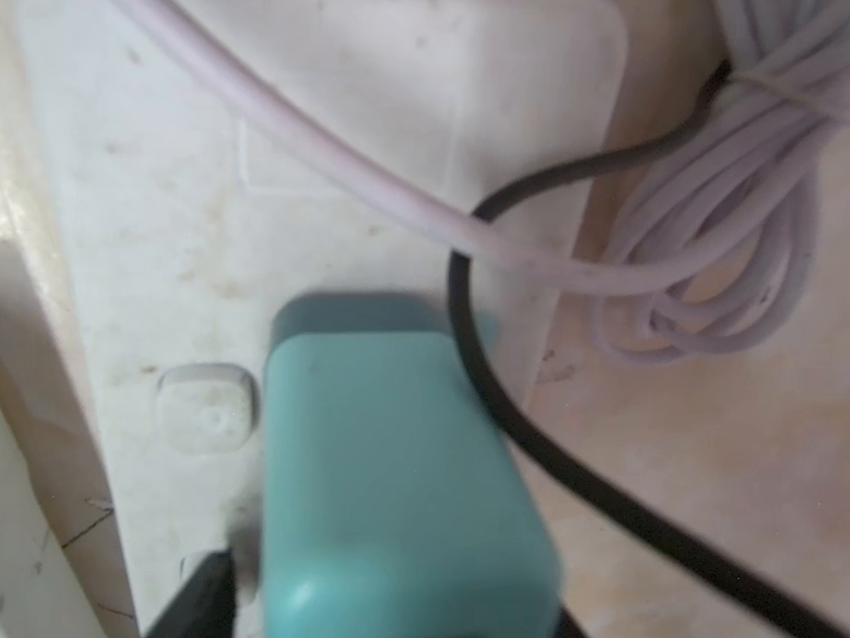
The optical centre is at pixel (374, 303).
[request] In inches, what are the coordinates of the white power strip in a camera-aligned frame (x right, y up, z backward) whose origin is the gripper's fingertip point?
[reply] 0.0, 3.1, 1.2
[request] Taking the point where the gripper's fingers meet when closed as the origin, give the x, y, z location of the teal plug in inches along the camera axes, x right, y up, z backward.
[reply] 0.2, 1.3, 1.9
